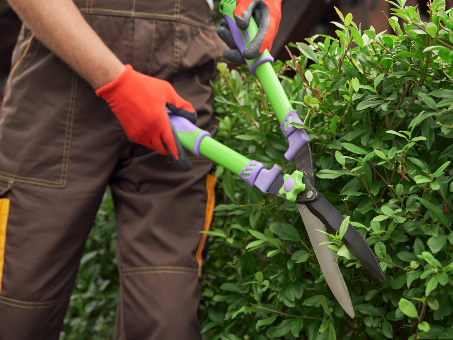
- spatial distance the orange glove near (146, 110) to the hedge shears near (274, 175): 0.23 metres.
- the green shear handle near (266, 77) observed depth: 1.10 metres.
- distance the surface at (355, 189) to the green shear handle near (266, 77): 0.24 metres.
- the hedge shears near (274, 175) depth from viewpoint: 1.01 metres.
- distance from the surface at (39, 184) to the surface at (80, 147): 0.10 metres.
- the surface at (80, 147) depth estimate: 1.16 metres.
